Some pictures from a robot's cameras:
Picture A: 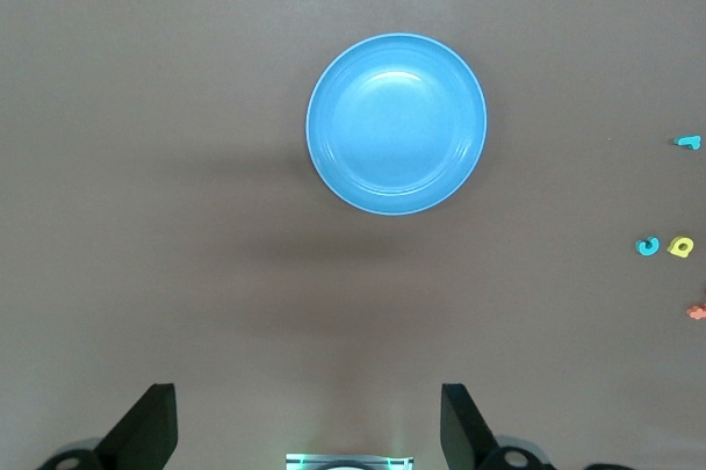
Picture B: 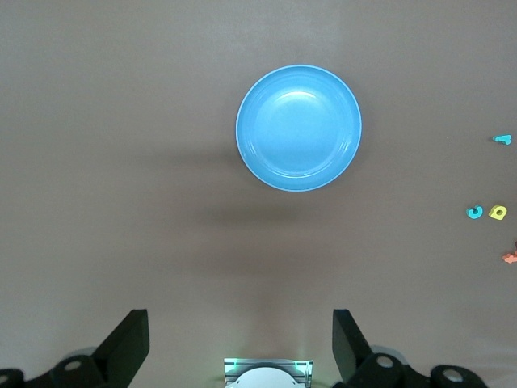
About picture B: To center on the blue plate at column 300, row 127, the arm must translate right.
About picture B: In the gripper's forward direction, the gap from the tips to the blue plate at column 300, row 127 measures 0.357 meters.
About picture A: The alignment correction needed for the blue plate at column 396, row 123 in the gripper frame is 0.076 meters to the right and 0.144 meters up.
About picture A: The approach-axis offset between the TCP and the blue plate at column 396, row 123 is 0.358 meters.
